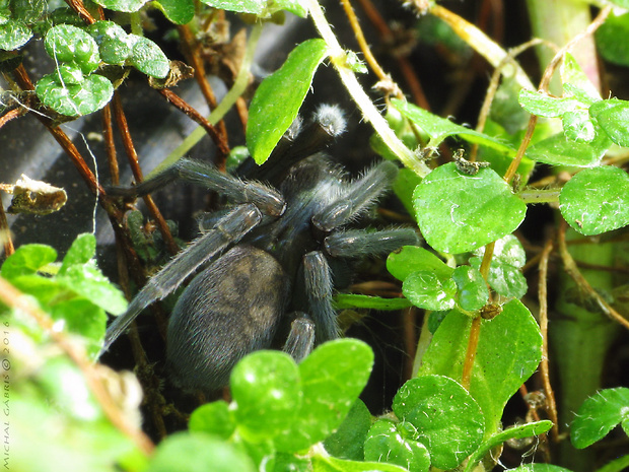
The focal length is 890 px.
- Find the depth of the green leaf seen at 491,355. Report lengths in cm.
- About 5.0 cm.
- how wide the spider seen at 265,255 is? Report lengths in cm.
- 1.9 cm wide.
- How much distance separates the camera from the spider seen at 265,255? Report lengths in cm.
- 5.6 cm from the camera.
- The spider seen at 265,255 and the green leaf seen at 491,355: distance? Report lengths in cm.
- Around 1.6 cm.
